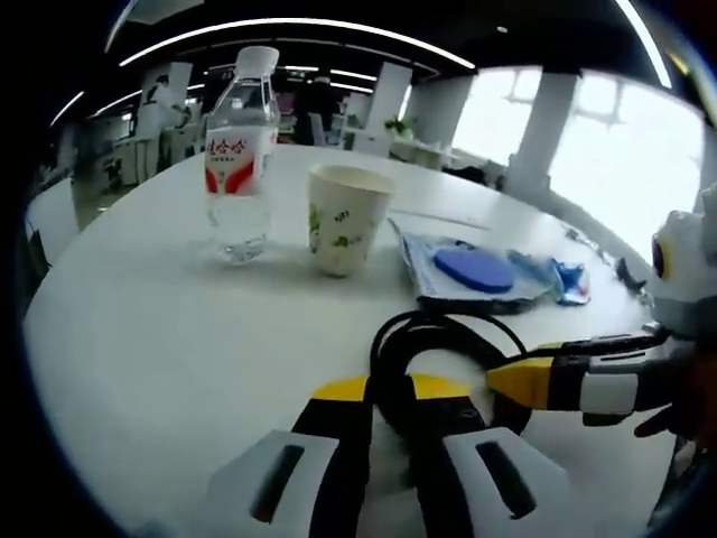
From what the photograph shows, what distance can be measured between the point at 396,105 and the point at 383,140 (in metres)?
2.878

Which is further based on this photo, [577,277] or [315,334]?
[577,277]

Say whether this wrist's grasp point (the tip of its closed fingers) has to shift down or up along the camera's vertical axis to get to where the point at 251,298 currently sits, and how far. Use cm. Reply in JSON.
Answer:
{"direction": "up", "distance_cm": 3.3}

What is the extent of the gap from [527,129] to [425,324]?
336.9 centimetres

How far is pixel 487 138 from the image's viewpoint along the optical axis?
118.75 inches

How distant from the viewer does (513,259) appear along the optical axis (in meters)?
0.306

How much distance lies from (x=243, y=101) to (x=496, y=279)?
28.7cm

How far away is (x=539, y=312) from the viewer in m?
0.238

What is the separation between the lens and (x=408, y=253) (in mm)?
219

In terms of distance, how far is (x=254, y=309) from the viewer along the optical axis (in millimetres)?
148

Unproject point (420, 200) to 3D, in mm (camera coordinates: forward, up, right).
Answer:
(462, 152, 76)

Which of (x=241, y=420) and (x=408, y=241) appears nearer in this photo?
(x=241, y=420)

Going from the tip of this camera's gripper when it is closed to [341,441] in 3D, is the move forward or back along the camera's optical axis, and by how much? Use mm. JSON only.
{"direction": "back", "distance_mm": 64}

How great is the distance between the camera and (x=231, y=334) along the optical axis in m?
0.126

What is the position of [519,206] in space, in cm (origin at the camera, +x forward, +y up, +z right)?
(87.7, 29.5, 58.6)

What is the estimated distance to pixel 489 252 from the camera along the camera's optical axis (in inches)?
12.26

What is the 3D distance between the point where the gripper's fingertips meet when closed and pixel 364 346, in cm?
2.8

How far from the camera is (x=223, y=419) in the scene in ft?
0.276

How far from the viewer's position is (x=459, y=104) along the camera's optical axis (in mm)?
3544

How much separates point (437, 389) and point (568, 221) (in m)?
2.684

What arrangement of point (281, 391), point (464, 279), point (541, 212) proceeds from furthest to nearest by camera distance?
point (541, 212)
point (464, 279)
point (281, 391)

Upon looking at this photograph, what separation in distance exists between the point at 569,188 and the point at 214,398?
9.411 ft

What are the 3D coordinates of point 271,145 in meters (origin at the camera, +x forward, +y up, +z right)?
(0.143, 0.096, -0.083)

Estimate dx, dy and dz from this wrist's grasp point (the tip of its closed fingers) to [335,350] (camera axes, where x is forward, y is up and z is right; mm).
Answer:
(18, 4, -27)

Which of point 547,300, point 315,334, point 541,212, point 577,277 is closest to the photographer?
point 315,334

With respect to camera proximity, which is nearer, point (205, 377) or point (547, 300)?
point (205, 377)

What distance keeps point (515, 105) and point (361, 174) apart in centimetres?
374.1
